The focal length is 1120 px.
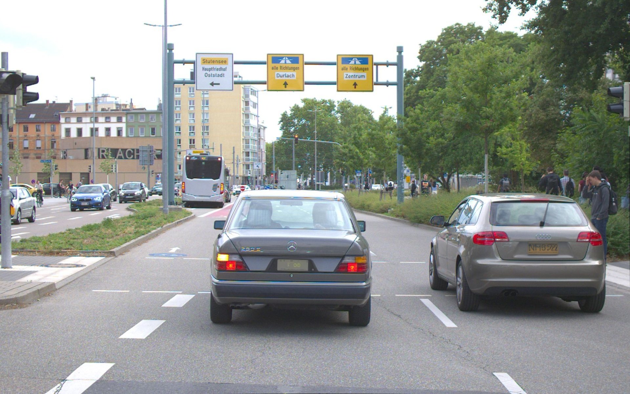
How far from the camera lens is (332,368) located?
9.09 meters

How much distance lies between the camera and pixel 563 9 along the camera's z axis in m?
41.0

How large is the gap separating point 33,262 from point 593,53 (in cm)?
2838

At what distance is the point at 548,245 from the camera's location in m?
12.6

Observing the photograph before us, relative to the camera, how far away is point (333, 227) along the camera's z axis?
37.6 ft

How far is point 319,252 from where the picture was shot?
10.6m

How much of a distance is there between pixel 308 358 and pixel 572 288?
13.4 feet

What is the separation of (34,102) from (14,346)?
29.2 ft

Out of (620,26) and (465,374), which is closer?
(465,374)

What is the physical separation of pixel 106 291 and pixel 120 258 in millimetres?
5148

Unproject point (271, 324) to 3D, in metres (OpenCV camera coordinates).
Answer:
(-0.44, 1.37, 11.84)

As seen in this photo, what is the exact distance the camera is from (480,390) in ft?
27.5

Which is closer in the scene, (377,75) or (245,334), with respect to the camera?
(245,334)

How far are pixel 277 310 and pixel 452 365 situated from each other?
2.25 meters

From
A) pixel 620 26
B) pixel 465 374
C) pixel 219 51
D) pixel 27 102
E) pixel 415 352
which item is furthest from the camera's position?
pixel 219 51

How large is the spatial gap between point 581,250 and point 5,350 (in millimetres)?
6473

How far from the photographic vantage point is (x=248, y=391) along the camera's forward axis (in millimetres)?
8062

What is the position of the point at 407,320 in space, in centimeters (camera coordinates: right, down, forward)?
(107, 142, 1264)

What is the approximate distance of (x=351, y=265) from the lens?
34.9 ft

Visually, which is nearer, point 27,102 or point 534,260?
point 534,260

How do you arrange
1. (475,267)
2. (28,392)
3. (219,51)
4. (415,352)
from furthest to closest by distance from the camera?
(219,51), (475,267), (415,352), (28,392)

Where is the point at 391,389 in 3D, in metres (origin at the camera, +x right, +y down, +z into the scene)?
(0.59, 1.45, 8.34)

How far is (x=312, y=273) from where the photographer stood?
10.5 m
